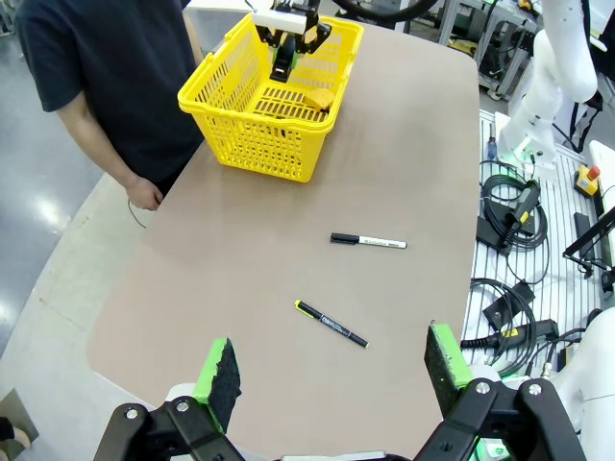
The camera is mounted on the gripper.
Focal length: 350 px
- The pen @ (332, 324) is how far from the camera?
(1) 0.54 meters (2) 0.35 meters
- (1) 0.54 meters
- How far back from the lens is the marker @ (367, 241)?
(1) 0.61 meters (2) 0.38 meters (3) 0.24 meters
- (1) 0.61 meters
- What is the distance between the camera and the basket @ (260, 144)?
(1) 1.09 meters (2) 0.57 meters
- (2) 0.57 meters
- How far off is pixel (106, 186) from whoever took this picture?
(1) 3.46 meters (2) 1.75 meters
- (2) 1.75 meters
